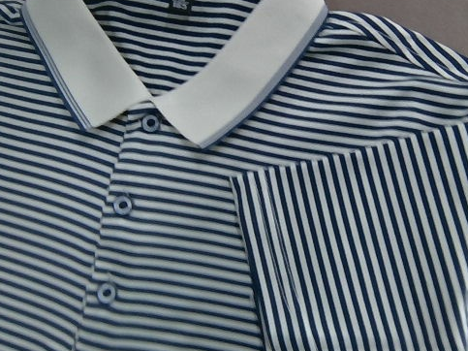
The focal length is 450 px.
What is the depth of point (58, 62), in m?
0.27
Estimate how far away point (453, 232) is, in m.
0.24
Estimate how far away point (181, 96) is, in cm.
26.8
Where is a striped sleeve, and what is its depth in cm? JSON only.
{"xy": [366, 240], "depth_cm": 24.3}
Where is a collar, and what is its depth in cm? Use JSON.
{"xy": [98, 85], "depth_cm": 27.0}
